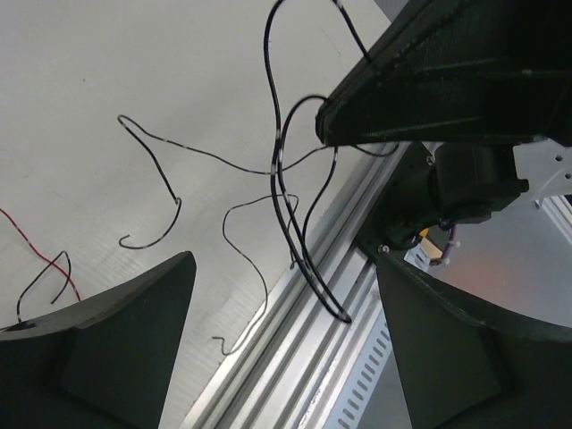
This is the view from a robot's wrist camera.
Prompt: How far does the camera sit from the surface at (546, 365)? Tell me briefly.
Response: Close to 5.0 cm.

Prompt: Can you measure the surface at (441, 389) to the surface at (546, 365)? Tell me briefly.
Response: 4.1 cm

Prompt: Tell me the distance from the viewpoint to the surface at (29, 191). Tell me briefly.
Response: Approximately 27.6 cm.

Prompt: quick check: the surface at (14, 298) or the surface at (346, 369) closer to cam? Tell me briefly.
Response: The surface at (14, 298), it seems.

Prompt: What depth would a depth sensor at the camera report for the surface at (289, 200)? Tell me briefly.
Response: Looks like 38.4 cm.

Prompt: Ranking the surface at (307, 336) and the surface at (441, 389) by distance from the camera, which comes out farther? Tell me briefly.
Response: I'd go with the surface at (307, 336).

